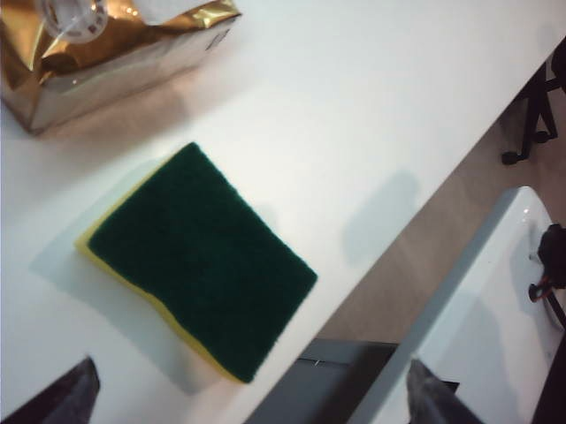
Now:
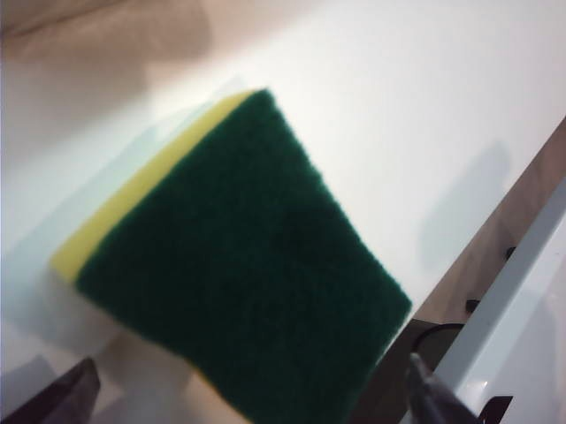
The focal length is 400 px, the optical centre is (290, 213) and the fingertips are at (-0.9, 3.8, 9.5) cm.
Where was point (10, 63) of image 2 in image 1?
[51, 140]
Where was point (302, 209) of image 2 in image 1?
[223, 209]
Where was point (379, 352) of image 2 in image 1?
[295, 307]
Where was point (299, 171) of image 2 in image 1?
[221, 188]
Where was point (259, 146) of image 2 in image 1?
[193, 173]
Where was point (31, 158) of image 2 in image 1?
[60, 191]
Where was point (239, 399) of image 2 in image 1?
[190, 325]
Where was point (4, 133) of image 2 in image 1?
[45, 178]
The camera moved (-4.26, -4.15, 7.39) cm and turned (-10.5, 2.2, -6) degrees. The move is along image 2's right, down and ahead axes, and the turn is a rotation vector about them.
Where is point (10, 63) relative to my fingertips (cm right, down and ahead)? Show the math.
In image 1: (51, 140)
Lens distortion: small
With the camera's turn undone = (51, 140) rotated by (10.5, -2.2, 6) degrees = (28, 30)
Shift in y = 30 - 63 = -33 px
Pixels from centre = 30 - 213 = -183 px
Depth = (focal length * move down - pixels from centre * move ahead) / shift = (400 * (-4.15) - (-183) * 7.39) / (-33) = (-1660 - (-1352.37)) / (-33) = -307.63 / (-33) = 9.3 cm
Right of the camera = (x - centre x) * depth / focal length = (10 - 290) * 9.3 / 400 = -6.5 cm
Down from the camera = (y - centre y) * depth / focal length = (63 - 213) * 9.3 / 400 = -3.5 cm
Offset = (right, down, depth) - fingertips = (-6.5, -3.5, 9.3) - (-0.9, 3.8, 9.5) = (-5.6, -7.3, -0.2) cm
Between the fingers? no
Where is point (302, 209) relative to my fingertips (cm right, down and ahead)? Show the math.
In image 1: (223, 209)
Lens distortion: small
With the camera's turn undone = (223, 209) rotated by (10.5, -2.2, 6) degrees = (210, 126)
Shift in x = 210 - 302 = -92 px
Pixels from centre = 210 - 290 = -80 px
Depth = (focal length * move right - pixels from centre * move ahead) / shift = (400 * (-4.26) - (-80) * 7.39) / (-92) = (-1704 - (-591.2)) / (-92) = -1112.8 / (-92) = 12.1 cm
Right of the camera = (x - centre x) * depth / focal length = (302 - 290) * 12.1 / 400 = 0.4 cm
Down from the camera = (y - centre y) * depth / focal length = (209 - 213) * 12.1 / 400 = -0.1 cm
Offset = (right, down, depth) - fingertips = (0.4, -0.1, 12.1) - (-0.9, 3.8, 9.5) = (1.3, -3.9, 2.6) cm
Between the fingers? no
